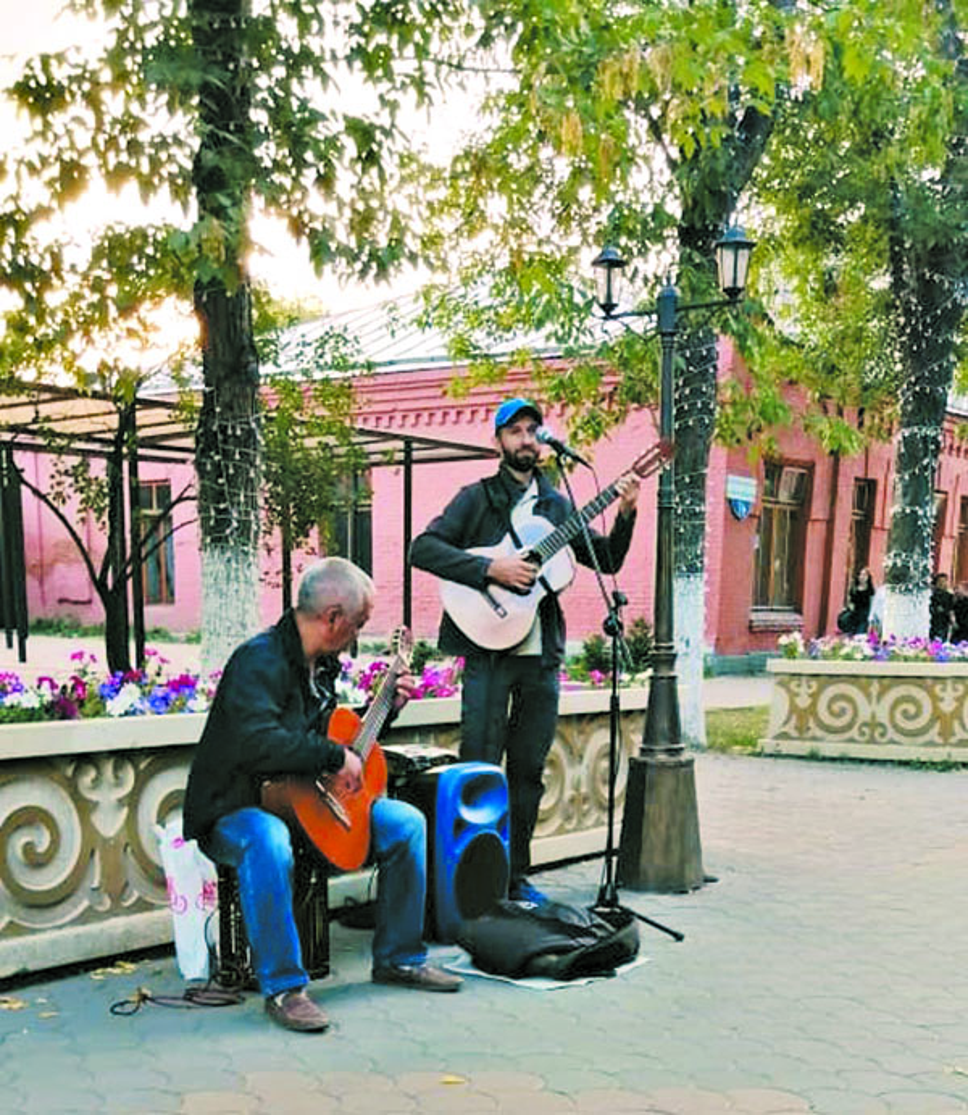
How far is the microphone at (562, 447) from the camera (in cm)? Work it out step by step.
Edges: (537, 428), (591, 469)
Real span across the line of sight ≈ 27.9 cm
Span in pixels = √((591 − 537)² + (469 − 428)²) = 68 px
Focal length ≈ 1100 px
Distance = focal length × real span / span in pixels = 1100 × 27.9 / 68 = 451.3 cm
